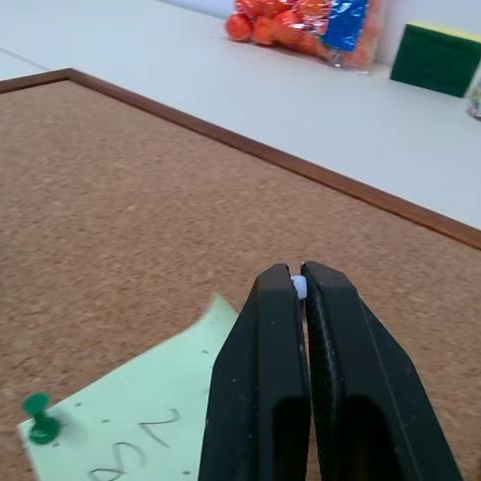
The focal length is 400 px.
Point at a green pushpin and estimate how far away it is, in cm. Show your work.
Pixel: (39, 416)
Endpoints: (37, 393), (47, 443)
Apparent size = √((47 - 37)² + (443 - 393)²) = 51 px
True size ≈ 1.4 cm
Depth = focal length · true size / apparent size = 400 · 1.4 / 51 = 11.0 cm
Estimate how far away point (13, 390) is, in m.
0.119
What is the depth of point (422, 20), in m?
0.547
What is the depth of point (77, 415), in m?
0.115
